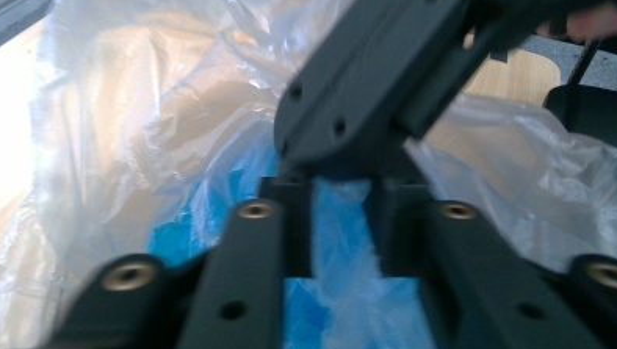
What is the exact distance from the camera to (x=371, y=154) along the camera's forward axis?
9.4 centimetres

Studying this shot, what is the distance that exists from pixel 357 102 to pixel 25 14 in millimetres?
1913

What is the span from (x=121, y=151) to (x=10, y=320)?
5.50 inches

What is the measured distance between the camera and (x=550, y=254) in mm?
251

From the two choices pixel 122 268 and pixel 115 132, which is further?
pixel 115 132

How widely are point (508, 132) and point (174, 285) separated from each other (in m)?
0.315

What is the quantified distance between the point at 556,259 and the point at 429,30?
25.2 centimetres

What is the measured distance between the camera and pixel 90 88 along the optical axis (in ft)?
1.072

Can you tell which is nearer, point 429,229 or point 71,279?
point 429,229

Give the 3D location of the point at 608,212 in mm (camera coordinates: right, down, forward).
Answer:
(235, 29, 257)

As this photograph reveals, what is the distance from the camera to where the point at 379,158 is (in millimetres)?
97

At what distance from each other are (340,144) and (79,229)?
0.271 meters

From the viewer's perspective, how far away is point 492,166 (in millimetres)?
282

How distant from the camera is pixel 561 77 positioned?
0.386m

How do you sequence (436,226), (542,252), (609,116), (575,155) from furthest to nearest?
(609,116) → (575,155) → (542,252) → (436,226)

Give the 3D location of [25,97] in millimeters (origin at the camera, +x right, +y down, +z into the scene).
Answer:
(-284, -77, 347)

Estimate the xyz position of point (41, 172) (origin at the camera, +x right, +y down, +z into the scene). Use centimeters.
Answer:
(-23.2, -0.1, 30.0)

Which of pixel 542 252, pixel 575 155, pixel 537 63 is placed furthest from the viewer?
pixel 537 63

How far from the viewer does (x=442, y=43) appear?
0.081m

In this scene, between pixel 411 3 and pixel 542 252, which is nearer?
pixel 411 3

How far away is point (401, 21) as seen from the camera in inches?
3.32

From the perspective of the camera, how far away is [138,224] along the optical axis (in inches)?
10.57

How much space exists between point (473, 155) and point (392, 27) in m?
0.237
